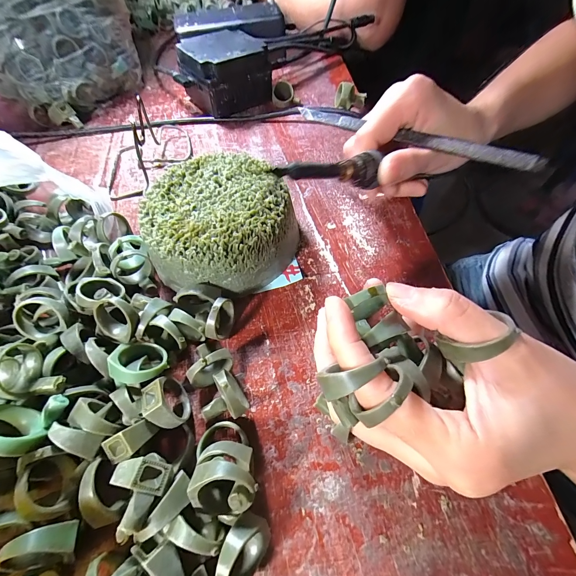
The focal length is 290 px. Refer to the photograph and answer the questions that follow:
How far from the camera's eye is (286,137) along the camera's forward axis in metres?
0.298

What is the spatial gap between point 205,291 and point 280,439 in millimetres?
96

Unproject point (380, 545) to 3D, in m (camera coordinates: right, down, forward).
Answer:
(0.042, 0.117, 0.130)

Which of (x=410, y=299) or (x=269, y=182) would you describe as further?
(x=269, y=182)

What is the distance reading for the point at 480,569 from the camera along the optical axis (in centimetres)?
12.4

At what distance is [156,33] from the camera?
444mm

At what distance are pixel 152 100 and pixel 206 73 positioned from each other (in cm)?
10.4

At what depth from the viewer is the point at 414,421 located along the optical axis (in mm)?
103

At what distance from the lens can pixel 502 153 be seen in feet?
0.556

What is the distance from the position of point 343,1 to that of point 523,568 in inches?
21.28

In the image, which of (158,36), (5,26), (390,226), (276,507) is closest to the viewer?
(276,507)

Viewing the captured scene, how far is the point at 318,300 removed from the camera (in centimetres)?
19.8

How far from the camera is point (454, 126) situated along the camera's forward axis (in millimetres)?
195

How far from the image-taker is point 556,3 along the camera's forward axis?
1.581ft

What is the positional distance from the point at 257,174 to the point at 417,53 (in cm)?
44.0

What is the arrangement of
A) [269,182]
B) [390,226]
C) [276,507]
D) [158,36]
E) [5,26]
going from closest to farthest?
[276,507] < [269,182] < [390,226] < [5,26] < [158,36]

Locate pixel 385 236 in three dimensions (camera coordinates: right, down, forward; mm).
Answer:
(76, -40, 224)

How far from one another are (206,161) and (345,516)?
0.758ft

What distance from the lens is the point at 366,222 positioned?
0.233m

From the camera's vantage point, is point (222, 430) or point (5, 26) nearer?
point (222, 430)

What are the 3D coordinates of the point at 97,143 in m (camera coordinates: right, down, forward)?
(-0.205, -0.156, 0.309)

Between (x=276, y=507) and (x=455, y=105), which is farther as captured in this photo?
(x=455, y=105)

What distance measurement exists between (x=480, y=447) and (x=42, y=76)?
1.517 ft
